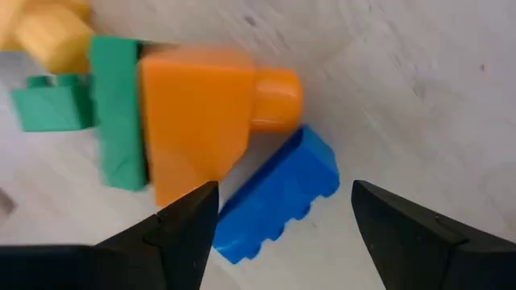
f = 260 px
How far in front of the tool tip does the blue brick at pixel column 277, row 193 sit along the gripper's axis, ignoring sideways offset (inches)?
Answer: I'd say 0.3 in.
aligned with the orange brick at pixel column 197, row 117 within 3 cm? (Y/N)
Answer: N
